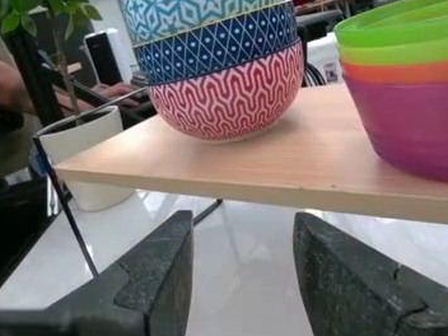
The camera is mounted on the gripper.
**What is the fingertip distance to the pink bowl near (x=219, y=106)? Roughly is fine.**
18cm

